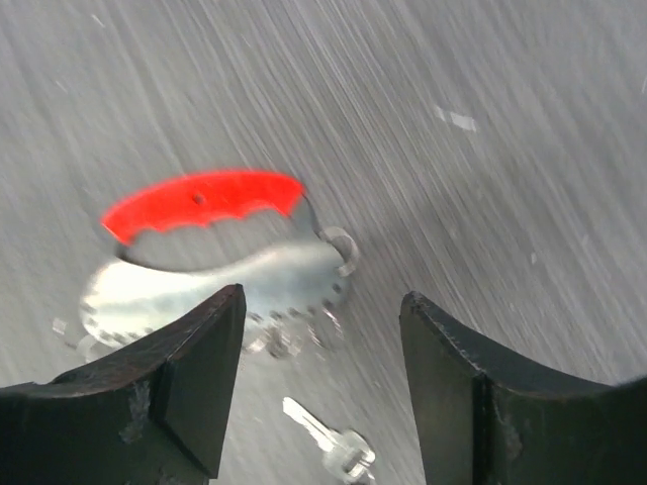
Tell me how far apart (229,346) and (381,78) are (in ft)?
0.564

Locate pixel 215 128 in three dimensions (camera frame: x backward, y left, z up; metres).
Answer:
(-0.251, 0.061, 0.065)

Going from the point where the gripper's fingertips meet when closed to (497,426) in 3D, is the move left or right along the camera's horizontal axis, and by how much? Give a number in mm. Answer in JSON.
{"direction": "right", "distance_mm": 28}

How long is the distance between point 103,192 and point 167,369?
0.684 ft

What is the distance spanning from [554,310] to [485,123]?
103mm

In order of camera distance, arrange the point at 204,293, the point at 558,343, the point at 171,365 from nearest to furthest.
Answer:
1. the point at 171,365
2. the point at 558,343
3. the point at 204,293

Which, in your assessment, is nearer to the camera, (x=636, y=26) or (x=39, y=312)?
(x=636, y=26)

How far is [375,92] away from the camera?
240 mm

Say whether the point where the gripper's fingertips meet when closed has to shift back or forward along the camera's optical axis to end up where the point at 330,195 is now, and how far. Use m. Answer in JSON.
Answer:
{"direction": "forward", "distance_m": 0.090}

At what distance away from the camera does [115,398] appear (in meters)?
0.063

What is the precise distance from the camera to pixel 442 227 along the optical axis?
9.05 inches

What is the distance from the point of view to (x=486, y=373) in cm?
7.7

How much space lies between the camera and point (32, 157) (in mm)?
266

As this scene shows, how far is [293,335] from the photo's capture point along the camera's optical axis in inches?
9.34

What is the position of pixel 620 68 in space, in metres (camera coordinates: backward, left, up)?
(-0.222, -0.153, 0.090)

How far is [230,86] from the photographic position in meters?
0.252

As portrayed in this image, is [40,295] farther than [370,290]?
Yes

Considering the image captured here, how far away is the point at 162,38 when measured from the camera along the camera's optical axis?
0.851 feet

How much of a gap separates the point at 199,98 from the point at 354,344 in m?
0.164

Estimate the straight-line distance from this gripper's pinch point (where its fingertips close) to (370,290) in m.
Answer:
0.088

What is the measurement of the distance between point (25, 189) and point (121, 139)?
0.224 feet

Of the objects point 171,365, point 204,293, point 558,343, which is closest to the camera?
point 171,365

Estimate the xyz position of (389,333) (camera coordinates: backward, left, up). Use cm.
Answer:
(-23.0, -3.5, -4.8)

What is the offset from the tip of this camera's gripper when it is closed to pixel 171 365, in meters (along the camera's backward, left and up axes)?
(0.064, 0.029, -0.004)

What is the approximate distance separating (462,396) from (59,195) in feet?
0.865

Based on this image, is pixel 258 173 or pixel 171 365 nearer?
pixel 171 365

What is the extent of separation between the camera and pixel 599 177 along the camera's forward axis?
0.723 feet
